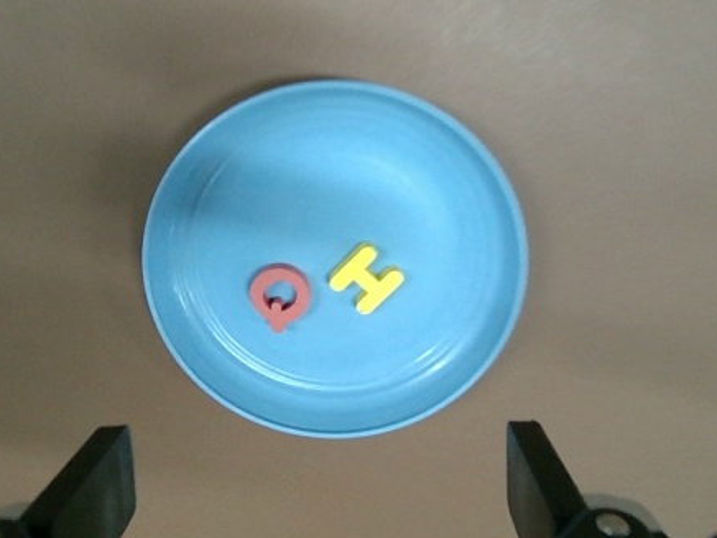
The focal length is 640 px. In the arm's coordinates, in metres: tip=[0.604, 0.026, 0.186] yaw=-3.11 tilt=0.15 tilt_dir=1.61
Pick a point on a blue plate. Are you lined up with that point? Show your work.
Blue plate: at (339, 196)
Spot straight below the gripper: (338, 222)
Gap right in the image ~ 0.000 m
Gap up in the image ~ 0.014 m
Image right, in the arm's axes = (cos(yaw), sin(yaw)) = (cos(-3.11), sin(-3.11)) = (-1.000, -0.032)
Image up, in the arm's axes = (-sin(yaw), cos(yaw)) = (0.032, -1.000)
Move = gap right * image right + gap up * image up = 0.000 * (-1.000, -0.032) + 0.014 * (0.032, -1.000) = (0.000, -0.014) m
Target = tip + move = (0.604, 0.026) + (0.000, -0.014) = (0.604, 0.012) m
Length of the move = sqrt(0.000**2 + (-0.014)**2) = 0.014 m
Lined up (within 0.02 m)? 0.014 < 0.02, so yes
